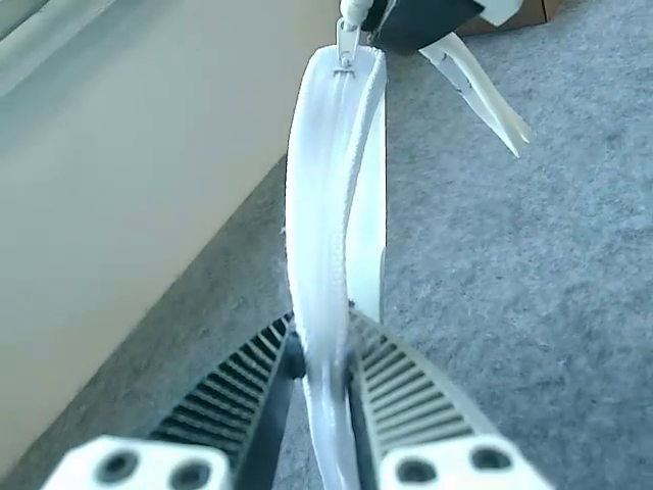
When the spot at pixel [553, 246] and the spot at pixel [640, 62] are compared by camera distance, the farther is the spot at pixel [640, 62].
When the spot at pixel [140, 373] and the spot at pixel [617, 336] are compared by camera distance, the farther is the spot at pixel [140, 373].
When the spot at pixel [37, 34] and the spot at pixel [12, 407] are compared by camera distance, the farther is the spot at pixel [12, 407].
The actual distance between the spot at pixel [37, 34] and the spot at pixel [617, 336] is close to 46.8 cm.
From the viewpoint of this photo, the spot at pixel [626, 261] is 27.2 cm away.
